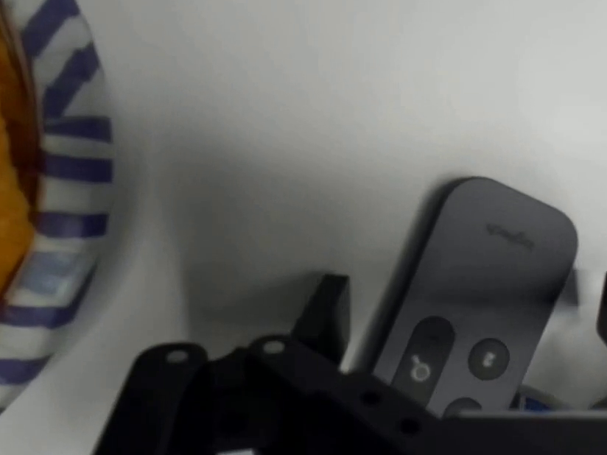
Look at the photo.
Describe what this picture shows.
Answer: A dark grey remote lies on a white surface near a black gripper, with part of a purple-and-white striped bowl holding something orange at the left edge.
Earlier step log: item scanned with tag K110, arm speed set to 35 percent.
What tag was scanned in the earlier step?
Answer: K110
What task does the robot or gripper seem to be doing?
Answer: It seems to be reaching for the remote, perhaps to pick it up.
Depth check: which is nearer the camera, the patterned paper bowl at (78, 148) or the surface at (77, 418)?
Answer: The patterned paper bowl at (78, 148).
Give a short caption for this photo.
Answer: Gripper beside a grey remote
